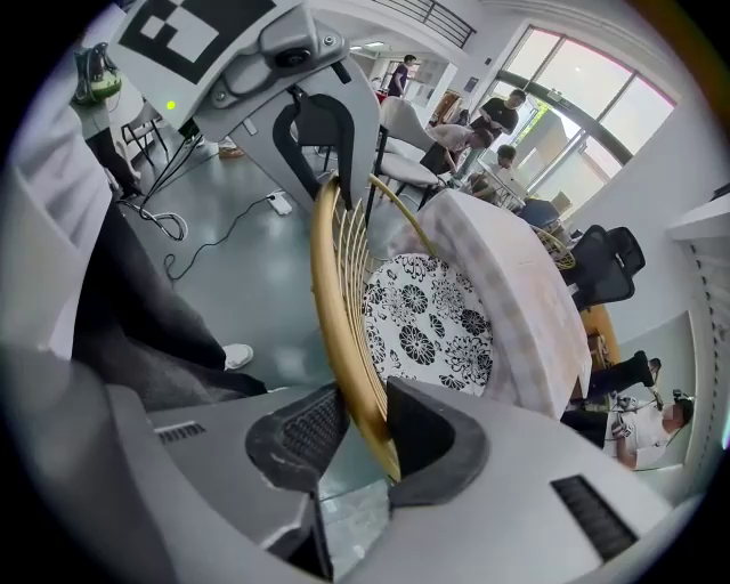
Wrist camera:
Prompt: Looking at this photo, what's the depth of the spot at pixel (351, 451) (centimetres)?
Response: roughly 59.1 cm

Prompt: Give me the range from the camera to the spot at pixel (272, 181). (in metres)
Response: roughly 1.111 m

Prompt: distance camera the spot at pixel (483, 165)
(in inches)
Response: roughly 36.4 in

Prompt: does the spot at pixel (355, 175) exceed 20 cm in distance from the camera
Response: no

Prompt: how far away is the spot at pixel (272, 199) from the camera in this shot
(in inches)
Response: roughly 40.0 in

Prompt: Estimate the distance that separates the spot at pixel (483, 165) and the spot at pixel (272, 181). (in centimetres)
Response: roughly 157.9 cm

